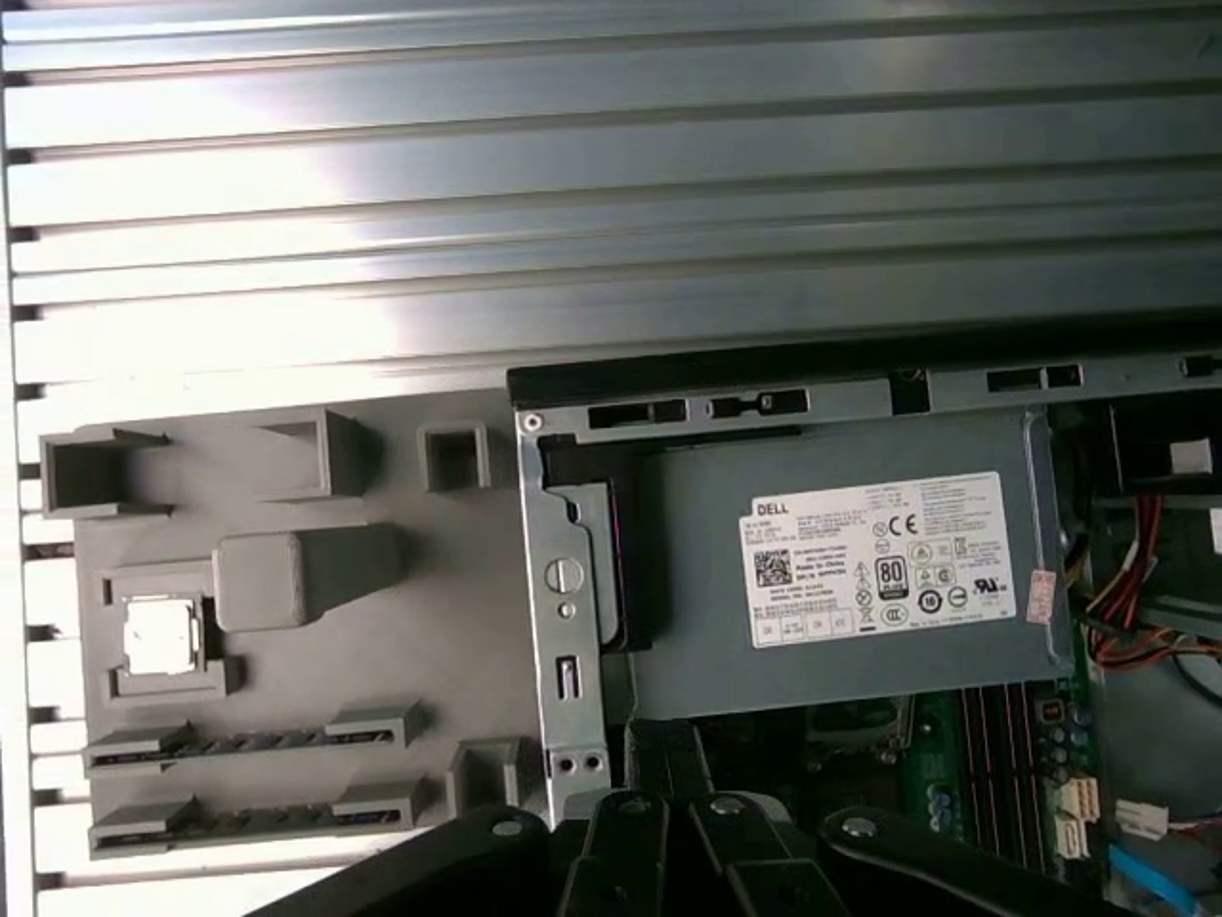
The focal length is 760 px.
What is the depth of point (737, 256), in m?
0.381
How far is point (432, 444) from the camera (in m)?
0.336
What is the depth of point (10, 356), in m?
0.373
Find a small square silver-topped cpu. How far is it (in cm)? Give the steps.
Pixel: (163, 621)
Endpoints: (162, 597), (162, 673)
Apparent size = 673 - 597 = 76 px
Real size ≈ 3.6 cm
Distance = focal length · real size / apparent size = 760 · 3.6 / 76 = 36.0 cm
